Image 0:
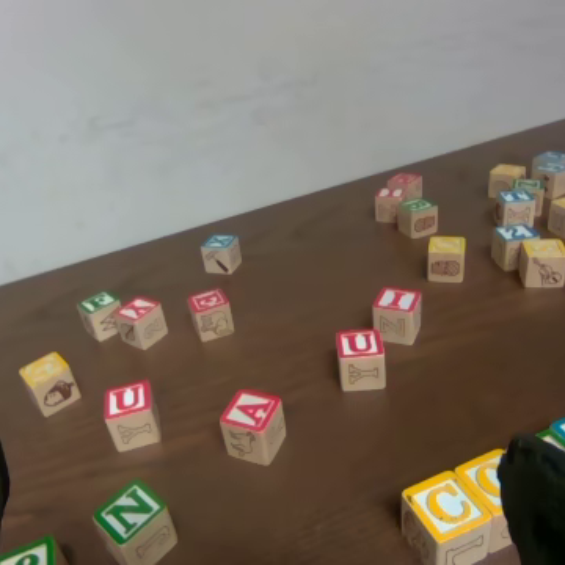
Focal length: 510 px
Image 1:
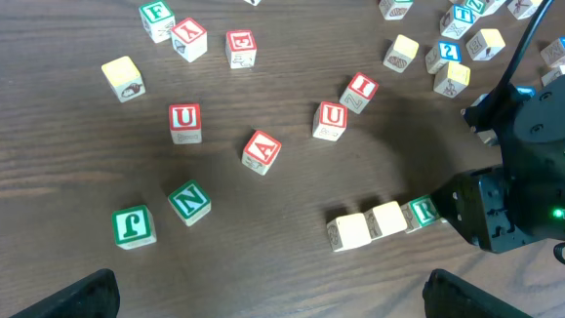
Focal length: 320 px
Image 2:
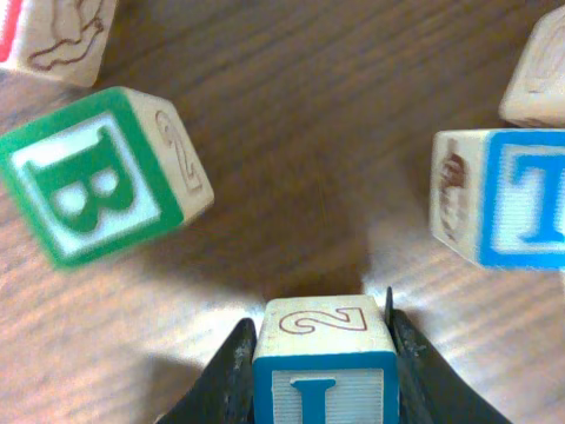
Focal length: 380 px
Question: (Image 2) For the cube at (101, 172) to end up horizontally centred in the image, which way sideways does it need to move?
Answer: right

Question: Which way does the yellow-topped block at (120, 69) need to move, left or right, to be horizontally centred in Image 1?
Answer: right

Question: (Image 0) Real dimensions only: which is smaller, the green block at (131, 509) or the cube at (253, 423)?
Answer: the green block

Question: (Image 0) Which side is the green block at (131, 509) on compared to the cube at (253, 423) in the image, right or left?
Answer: left

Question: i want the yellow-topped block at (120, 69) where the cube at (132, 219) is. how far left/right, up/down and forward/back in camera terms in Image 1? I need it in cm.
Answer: 3.5 cm right, 14.7 cm down, 5.0 cm back

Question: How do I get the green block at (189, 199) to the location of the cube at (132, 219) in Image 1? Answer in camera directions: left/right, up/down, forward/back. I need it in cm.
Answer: 4.5 cm left, 1.7 cm down, 1.6 cm back

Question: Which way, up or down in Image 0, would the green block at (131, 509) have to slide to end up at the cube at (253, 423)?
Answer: up

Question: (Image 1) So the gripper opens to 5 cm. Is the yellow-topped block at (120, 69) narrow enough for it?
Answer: yes

